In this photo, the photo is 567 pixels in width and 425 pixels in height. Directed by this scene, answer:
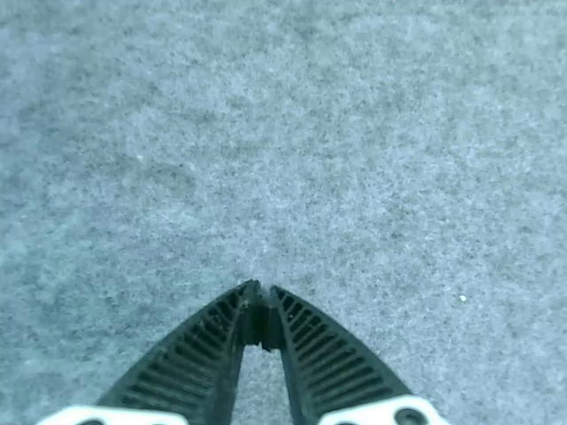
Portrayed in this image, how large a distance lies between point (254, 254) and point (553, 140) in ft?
0.427

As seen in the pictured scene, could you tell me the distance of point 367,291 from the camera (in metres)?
0.144

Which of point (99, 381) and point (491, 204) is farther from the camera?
point (491, 204)

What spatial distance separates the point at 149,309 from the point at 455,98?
5.62 inches

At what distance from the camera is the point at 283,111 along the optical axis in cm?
15.5

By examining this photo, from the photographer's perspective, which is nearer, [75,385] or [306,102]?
[75,385]

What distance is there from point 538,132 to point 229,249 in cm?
13.3

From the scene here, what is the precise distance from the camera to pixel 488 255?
0.496 feet

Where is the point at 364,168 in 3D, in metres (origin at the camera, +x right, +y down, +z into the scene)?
(0.027, -0.017, 0.153)

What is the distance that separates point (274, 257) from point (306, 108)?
0.060 meters

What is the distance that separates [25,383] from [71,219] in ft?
0.180

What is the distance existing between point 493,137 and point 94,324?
0.164 meters

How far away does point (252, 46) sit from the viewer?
159 mm

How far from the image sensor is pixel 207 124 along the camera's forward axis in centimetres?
15.1

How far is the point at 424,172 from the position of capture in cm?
15.6

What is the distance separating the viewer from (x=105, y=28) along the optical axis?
15.5 centimetres

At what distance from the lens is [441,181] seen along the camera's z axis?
0.510 ft

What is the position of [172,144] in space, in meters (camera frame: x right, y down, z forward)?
(-0.045, -0.025, 0.148)

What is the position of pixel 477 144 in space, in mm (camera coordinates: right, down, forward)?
(73, -27, 160)

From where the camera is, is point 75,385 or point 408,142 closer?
point 75,385

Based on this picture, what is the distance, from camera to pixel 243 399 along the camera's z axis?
131 millimetres
